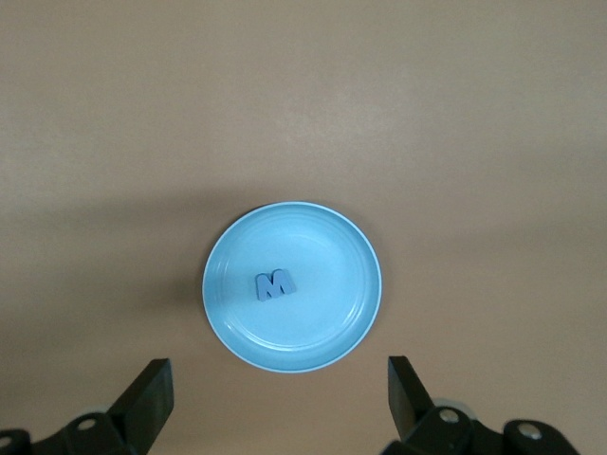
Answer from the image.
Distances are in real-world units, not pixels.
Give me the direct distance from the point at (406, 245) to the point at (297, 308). Around 14.7 centimetres, point to point.
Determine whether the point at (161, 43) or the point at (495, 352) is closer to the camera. The point at (161, 43) is nearer.
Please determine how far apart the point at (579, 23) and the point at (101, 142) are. About 53.5 centimetres apart.
